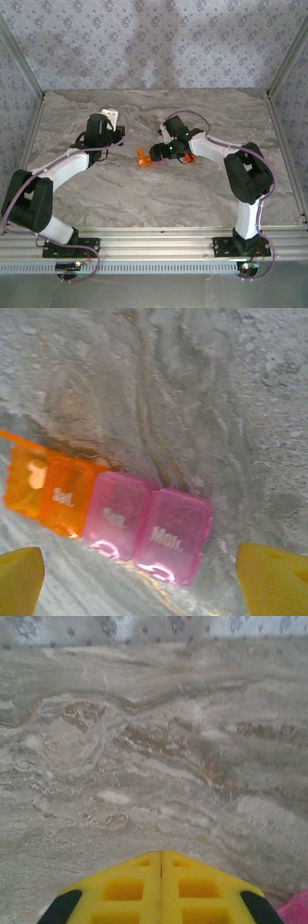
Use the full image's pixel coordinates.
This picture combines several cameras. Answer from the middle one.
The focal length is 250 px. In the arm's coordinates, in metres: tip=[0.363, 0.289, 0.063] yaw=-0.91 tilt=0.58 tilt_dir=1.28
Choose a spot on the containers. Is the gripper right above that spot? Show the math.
Containers: pixel (107, 513)
Spot straight below the gripper: (155, 541)
Gap right in the picture ≈ -0.023 m
Gap up in the picture ≈ 0.011 m
Picture right, in the arm's axes = (cos(yaw), sin(yaw)) = (cos(-0.91), sin(-0.91)) = (0.614, -0.790)
Picture up, in the arm's axes = (-sin(yaw), cos(yaw)) = (0.790, 0.614)
Move = gap right × picture right + gap up × picture up = -0.023 × (0.614, -0.790) + 0.011 × (0.790, 0.614) = (-0.005, 0.025) m
Goal = tip + move = (0.363, 0.289) + (-0.005, 0.025) = (0.358, 0.314) m
Distance to move = √((-0.005)² + 0.025²) = 0.025 m
Lined up (within 0.02 m)? 0.025 ≥ 0.02, so no
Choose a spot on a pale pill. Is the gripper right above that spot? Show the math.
Pale pill: pixel (35, 473)
Spot straight below the gripper: (155, 541)
Gap right in the picture ≈ -0.072 m
Gap up in the picture ≈ 0.031 m
Picture right, in the arm's axes = (cos(yaw), sin(yaw)) = (cos(-0.91), sin(-0.91)) = (0.614, -0.790)
Picture up, in the arm's axes = (-sin(yaw), cos(yaw)) = (0.790, 0.614)
Move = gap right × picture right + gap up × picture up = -0.072 × (0.614, -0.790) + 0.031 × (0.790, 0.614) = (-0.020, 0.076) m
Goal = tip + move = (0.363, 0.289) + (-0.020, 0.076) = (0.343, 0.365) m
Distance to move = √((-0.020)² + 0.076²) = 0.079 m
Lined up (within 0.02 m)? 0.079 ≥ 0.02, so no
